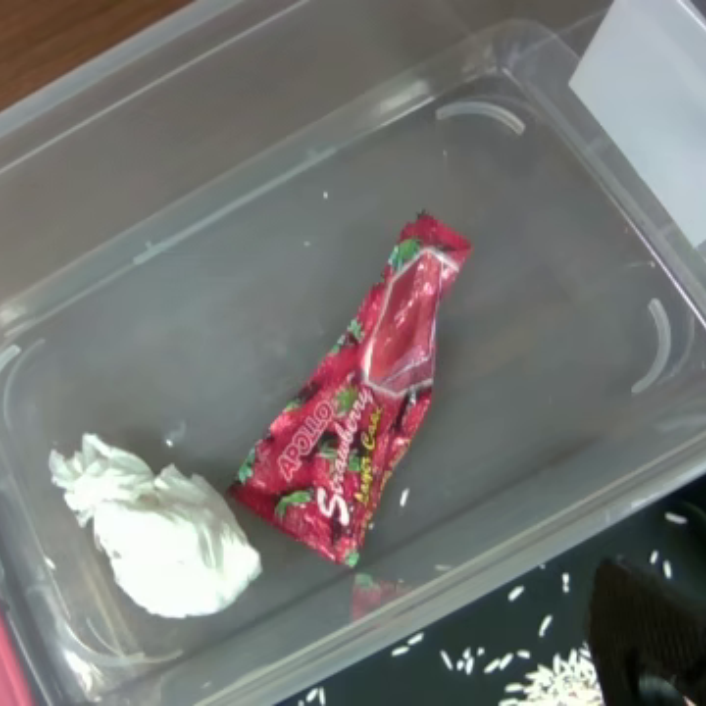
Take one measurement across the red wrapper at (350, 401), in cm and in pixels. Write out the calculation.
Actual size ≈ 13.3 cm
Opposite edges: (290, 533), (435, 220)
Size in pixels = √((435 − 290)² + (533 − 220)²) = 345 px
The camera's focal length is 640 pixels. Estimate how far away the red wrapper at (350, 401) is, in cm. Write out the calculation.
Distance = focal length × actual size / size in pixels = 640 × 13.3 / 345 = 24.7 cm
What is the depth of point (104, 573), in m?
0.256
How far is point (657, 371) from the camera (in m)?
0.245
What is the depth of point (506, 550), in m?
0.151
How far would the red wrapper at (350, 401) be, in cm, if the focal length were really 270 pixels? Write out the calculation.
Distance = focal length × actual size / size in pixels = 270 × 13.3 / 345 = 10.4 cm
